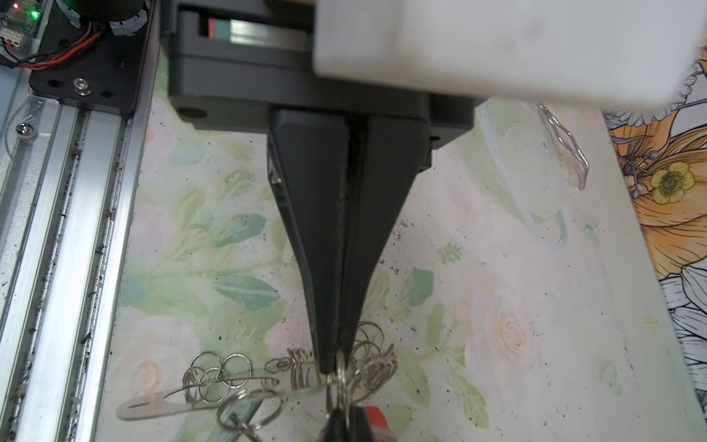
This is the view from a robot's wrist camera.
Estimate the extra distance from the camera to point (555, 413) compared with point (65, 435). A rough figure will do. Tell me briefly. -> by 16 cm
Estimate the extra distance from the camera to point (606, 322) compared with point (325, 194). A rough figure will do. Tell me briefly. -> by 35 cm
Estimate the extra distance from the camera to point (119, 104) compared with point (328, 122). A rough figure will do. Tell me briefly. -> by 19 cm
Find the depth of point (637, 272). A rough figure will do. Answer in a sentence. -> I'd say 51 cm.
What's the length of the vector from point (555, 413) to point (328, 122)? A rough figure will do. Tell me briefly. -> About 42 cm.
